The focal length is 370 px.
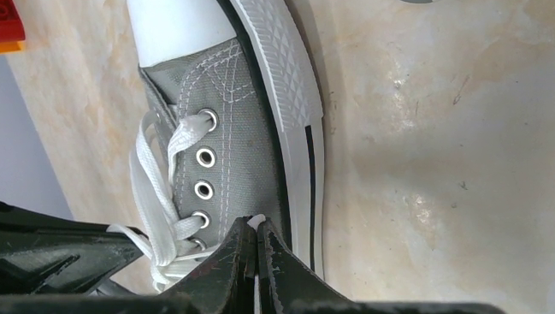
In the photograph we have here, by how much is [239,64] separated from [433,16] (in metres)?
0.066

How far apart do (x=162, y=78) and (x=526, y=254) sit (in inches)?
5.91

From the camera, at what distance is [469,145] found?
0.395ft

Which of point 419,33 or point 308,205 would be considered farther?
point 308,205

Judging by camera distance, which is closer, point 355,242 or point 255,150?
point 255,150

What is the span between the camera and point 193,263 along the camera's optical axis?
167 millimetres

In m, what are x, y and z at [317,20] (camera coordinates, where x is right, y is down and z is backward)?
(0.015, -0.053, -0.147)

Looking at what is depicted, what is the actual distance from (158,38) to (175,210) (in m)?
0.073

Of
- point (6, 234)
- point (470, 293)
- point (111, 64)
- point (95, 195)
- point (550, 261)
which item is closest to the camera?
point (550, 261)

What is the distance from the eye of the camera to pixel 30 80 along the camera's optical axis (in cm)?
52.8

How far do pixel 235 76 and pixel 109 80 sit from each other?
220 millimetres

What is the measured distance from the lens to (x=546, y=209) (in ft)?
0.362

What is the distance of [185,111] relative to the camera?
15.3 cm

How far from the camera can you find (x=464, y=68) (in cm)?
11.5

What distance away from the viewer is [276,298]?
7.0 cm

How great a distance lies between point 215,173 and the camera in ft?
0.509

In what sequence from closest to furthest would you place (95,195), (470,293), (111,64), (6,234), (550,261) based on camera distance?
(550,261) → (470,293) → (6,234) → (111,64) → (95,195)

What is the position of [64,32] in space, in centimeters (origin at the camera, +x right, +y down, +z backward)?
(-20.8, -12.2, -35.8)

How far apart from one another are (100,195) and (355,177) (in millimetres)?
399

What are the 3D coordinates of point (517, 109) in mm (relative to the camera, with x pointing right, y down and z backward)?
(69, -14, -108)

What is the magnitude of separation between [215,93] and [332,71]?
47 mm

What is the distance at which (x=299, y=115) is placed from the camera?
14.6 centimetres

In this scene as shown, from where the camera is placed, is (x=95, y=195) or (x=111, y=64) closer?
(x=111, y=64)
